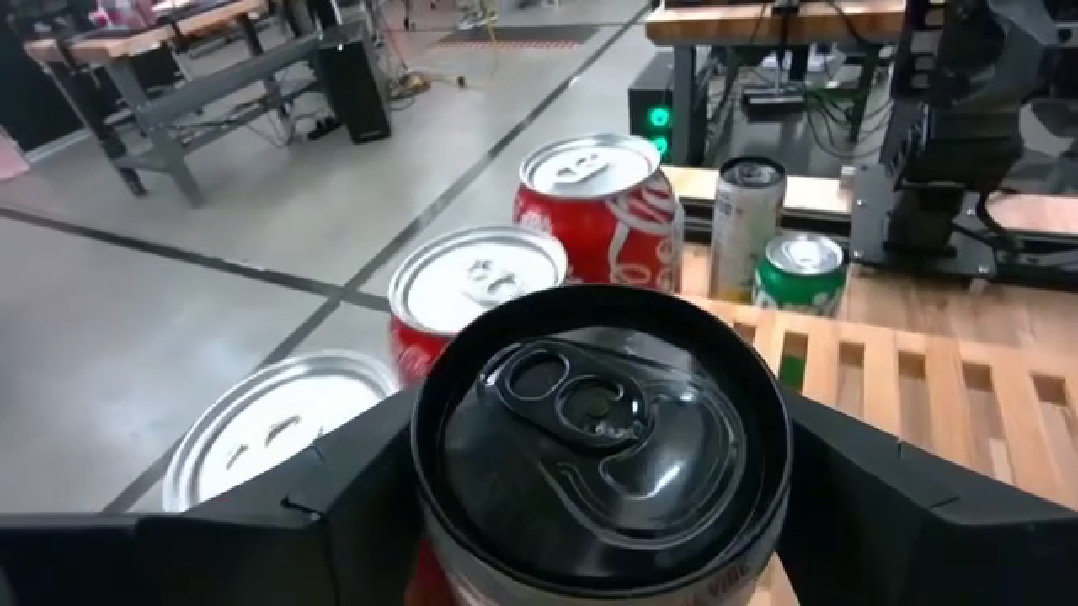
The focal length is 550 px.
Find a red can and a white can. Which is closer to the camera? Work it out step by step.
Red can: at (480, 266), depth ≈ 16.3 cm
White can: at (750, 192), depth ≈ 45.0 cm
Compare the depths: 16.3 < 45.0
Answer: red can
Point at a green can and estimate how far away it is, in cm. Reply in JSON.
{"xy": [799, 280], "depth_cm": 40.5}
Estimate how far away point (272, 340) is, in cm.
195.5
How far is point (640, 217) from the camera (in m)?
0.194
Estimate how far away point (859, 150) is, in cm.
226.9
